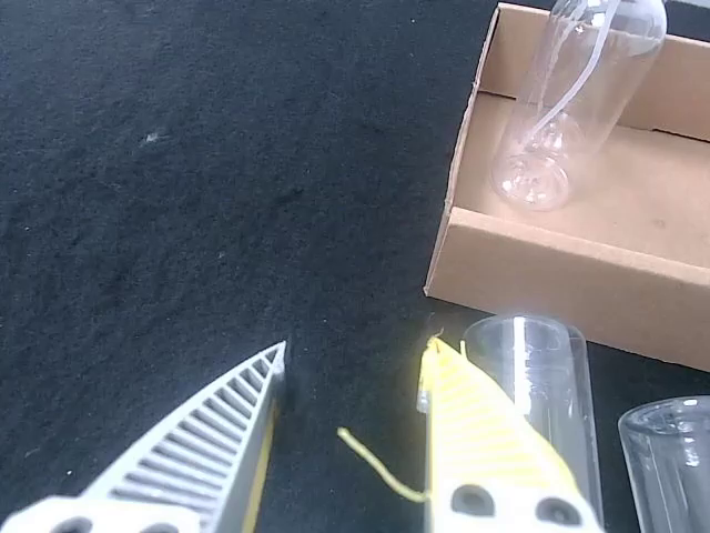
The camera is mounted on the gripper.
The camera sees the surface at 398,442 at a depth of 0.181 metres.
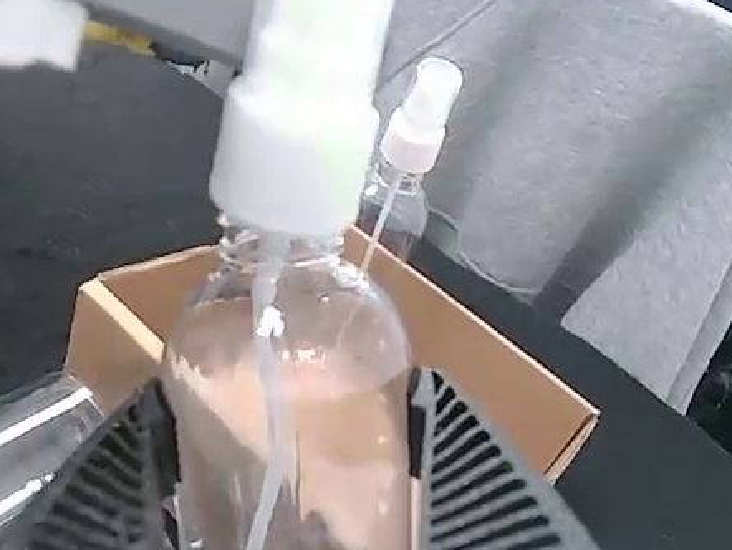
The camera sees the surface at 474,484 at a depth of 0.100 metres.
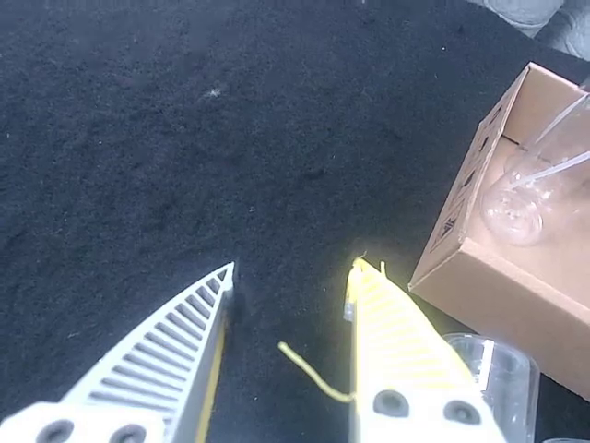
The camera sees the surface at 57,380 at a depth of 0.167 metres.
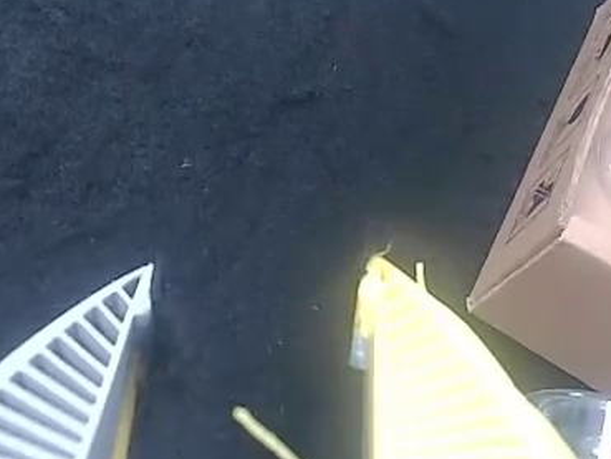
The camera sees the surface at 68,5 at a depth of 0.240 metres.
